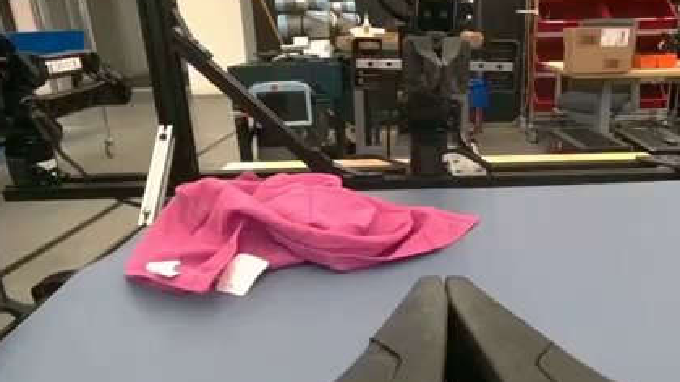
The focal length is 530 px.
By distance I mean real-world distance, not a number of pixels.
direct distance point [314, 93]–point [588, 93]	1700 millimetres
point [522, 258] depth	522 millimetres
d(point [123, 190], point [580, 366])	783 millimetres
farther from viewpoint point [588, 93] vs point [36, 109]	point [588, 93]
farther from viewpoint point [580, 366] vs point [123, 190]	point [123, 190]
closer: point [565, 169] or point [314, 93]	point [565, 169]
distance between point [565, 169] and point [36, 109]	737 millimetres
